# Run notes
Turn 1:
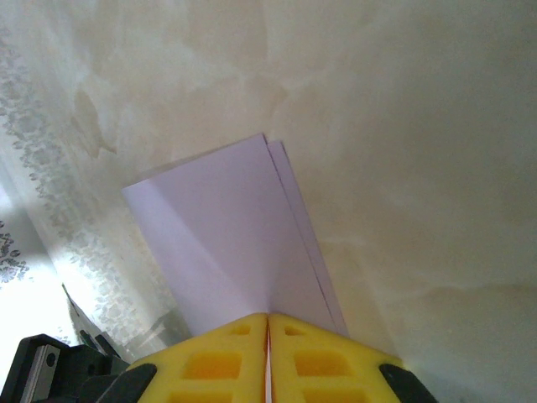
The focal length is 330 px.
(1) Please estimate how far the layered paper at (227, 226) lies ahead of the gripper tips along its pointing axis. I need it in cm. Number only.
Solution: 0.9
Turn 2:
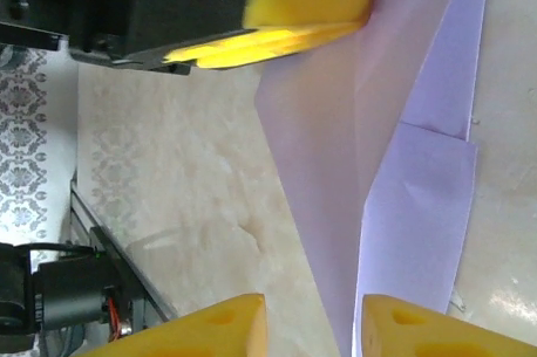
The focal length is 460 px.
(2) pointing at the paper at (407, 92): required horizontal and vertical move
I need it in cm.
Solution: right by 2.8; up by 2.6
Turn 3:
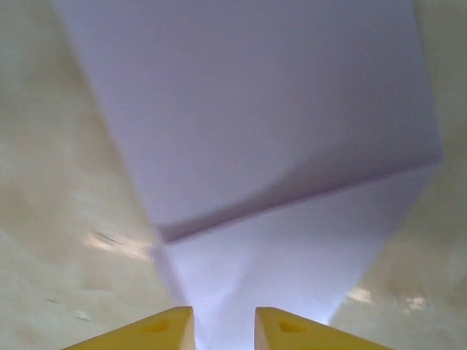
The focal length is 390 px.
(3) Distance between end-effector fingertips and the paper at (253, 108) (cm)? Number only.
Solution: 7.2
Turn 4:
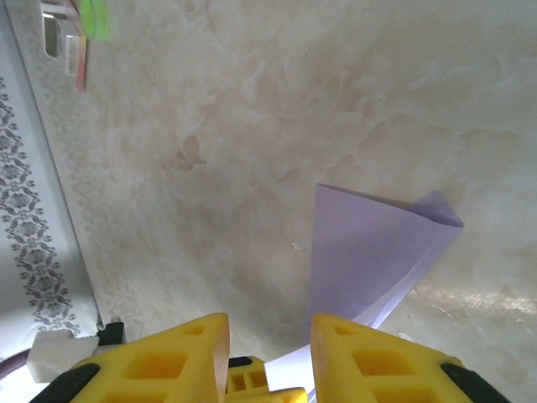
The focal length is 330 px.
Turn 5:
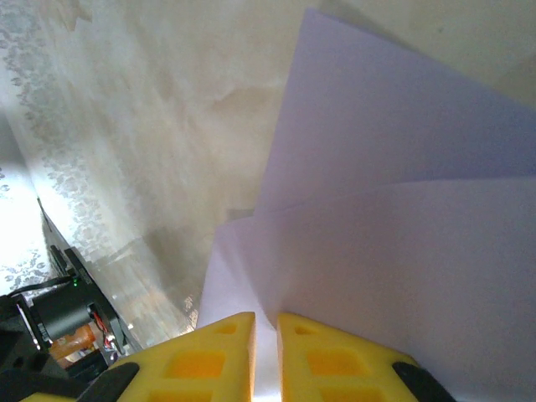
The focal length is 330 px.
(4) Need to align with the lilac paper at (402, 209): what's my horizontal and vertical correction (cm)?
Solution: right by 2.2; up by 4.8
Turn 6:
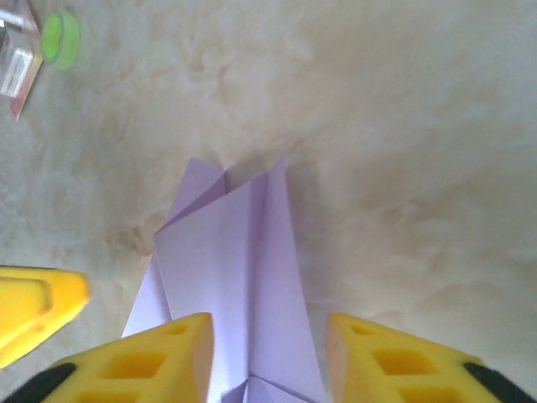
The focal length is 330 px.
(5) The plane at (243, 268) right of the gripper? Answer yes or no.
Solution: no
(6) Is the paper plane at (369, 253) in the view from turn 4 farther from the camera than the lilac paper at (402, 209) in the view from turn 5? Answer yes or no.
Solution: yes
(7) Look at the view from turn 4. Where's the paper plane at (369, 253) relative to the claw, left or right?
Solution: right
